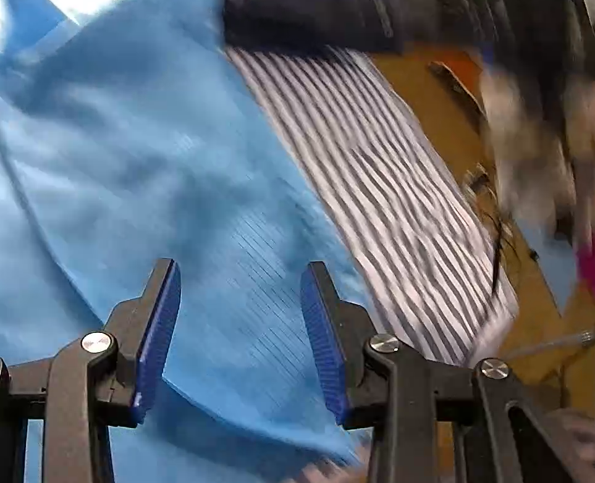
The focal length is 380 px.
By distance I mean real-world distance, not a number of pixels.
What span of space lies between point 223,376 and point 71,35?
326mm

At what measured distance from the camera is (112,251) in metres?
0.26

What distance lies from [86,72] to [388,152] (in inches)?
15.95

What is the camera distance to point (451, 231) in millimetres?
519

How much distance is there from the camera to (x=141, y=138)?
1.008 ft

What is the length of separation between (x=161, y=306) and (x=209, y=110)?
286 millimetres

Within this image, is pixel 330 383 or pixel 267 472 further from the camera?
pixel 267 472

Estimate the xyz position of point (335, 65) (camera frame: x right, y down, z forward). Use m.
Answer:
(0.068, -0.282, 0.571)

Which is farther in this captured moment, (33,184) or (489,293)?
(489,293)

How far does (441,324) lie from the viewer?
1.397ft

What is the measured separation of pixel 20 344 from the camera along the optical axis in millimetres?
197

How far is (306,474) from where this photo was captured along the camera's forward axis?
26.4cm

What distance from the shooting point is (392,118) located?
579 mm

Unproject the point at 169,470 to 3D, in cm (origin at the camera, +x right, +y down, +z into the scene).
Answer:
(-7.8, 16.2, 21.8)

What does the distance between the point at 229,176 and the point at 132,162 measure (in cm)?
8.7

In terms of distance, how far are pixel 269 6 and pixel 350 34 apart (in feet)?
0.44

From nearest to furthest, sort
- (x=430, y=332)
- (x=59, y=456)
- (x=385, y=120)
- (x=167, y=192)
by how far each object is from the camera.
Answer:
(x=59, y=456)
(x=167, y=192)
(x=430, y=332)
(x=385, y=120)

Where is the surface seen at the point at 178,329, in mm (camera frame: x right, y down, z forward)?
(-85, 67, 268)

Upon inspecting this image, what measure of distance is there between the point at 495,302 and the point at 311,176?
0.34 meters

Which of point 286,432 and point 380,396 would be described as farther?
point 286,432

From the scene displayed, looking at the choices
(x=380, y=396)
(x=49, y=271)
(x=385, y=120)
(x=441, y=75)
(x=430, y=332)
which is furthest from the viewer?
(x=441, y=75)

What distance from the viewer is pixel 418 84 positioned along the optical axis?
5.742 ft

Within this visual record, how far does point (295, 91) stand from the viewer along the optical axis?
1.564 ft
